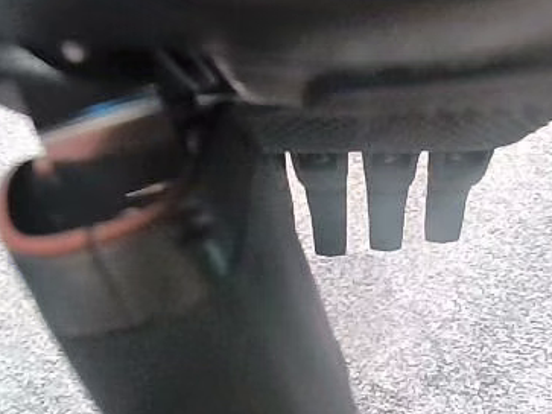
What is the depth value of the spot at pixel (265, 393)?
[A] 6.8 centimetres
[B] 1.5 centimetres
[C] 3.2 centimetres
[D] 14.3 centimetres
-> [A] 6.8 centimetres
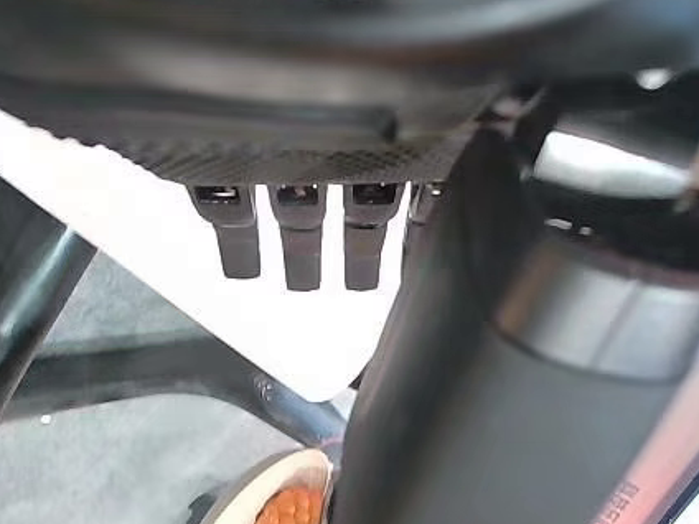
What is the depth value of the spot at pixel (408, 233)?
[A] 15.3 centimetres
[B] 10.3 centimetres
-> [A] 15.3 centimetres
